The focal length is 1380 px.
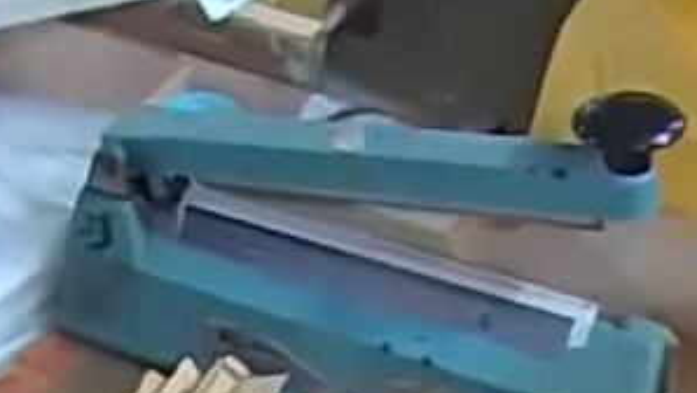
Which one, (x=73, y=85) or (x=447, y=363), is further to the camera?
(x=73, y=85)

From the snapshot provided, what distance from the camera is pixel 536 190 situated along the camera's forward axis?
1.926ft

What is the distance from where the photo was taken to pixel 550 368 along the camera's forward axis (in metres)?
0.62

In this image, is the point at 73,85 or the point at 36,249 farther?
the point at 73,85

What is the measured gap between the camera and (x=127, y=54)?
82.6cm

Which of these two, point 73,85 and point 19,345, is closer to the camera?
point 19,345

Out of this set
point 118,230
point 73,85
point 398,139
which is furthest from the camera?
point 73,85

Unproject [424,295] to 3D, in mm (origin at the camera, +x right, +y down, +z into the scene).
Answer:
(35, 46, 640)

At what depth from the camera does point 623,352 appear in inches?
24.13

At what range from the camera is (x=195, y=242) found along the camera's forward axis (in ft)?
2.20

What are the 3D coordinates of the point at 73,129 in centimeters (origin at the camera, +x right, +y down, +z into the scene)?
(-15.8, -3.8, 79.2)

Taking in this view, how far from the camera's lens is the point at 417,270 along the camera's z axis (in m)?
0.64

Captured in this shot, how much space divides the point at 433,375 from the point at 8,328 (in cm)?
21.7

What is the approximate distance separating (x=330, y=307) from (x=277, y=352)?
1.67 inches

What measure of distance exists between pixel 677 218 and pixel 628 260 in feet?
0.12

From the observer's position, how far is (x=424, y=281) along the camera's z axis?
0.64 metres

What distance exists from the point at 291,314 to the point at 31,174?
0.19 metres

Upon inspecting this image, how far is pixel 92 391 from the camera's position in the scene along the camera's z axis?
2.238ft

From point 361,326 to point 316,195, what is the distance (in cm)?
6.5

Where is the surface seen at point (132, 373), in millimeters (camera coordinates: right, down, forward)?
(-108, 88, 684)

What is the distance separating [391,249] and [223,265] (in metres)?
0.08

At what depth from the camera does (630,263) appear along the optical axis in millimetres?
730

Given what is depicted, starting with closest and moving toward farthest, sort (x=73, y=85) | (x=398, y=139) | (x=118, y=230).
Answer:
(x=398, y=139) → (x=118, y=230) → (x=73, y=85)
